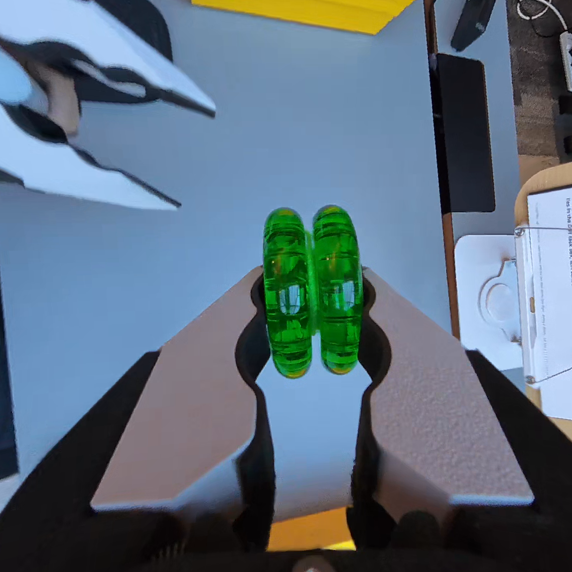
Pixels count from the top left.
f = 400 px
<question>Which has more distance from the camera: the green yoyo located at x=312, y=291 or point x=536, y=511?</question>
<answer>the green yoyo located at x=312, y=291</answer>
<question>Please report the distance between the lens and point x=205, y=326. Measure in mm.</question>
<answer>104 millimetres</answer>
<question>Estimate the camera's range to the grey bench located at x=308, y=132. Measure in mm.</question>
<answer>567 millimetres</answer>
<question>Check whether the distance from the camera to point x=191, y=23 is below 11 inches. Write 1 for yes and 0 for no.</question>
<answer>0</answer>
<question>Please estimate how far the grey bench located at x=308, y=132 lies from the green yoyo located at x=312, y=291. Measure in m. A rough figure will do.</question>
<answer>0.50 metres</answer>
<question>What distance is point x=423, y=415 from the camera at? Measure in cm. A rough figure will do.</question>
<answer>7 centimetres</answer>
